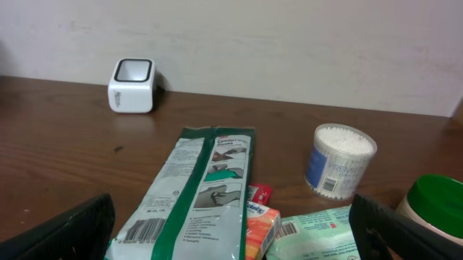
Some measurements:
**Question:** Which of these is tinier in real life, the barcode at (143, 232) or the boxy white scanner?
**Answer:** barcode

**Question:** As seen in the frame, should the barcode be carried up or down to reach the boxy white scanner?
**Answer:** up

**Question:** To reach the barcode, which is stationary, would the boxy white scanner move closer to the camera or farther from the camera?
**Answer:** closer

